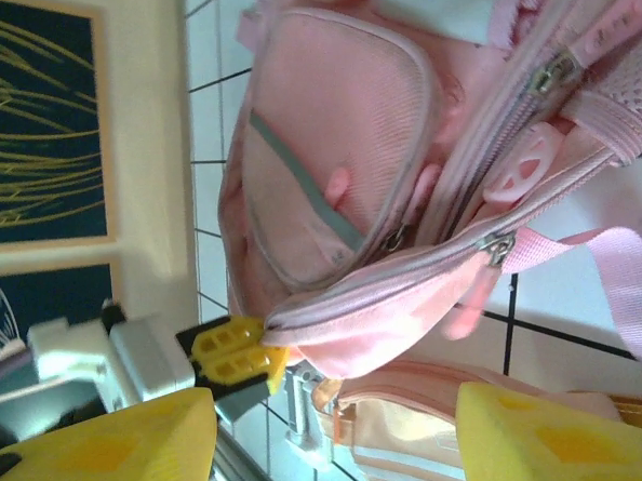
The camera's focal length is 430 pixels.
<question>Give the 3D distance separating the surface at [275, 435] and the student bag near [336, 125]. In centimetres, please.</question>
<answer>about 41.5 centimetres</answer>
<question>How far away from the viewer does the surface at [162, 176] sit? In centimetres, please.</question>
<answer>about 68.5 centimetres</answer>
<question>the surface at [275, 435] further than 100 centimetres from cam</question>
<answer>no</answer>
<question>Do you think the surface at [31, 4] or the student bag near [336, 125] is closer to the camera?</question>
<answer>the student bag near [336, 125]</answer>
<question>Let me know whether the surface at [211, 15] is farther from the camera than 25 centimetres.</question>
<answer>yes</answer>
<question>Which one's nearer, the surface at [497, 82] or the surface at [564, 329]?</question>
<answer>the surface at [497, 82]</answer>
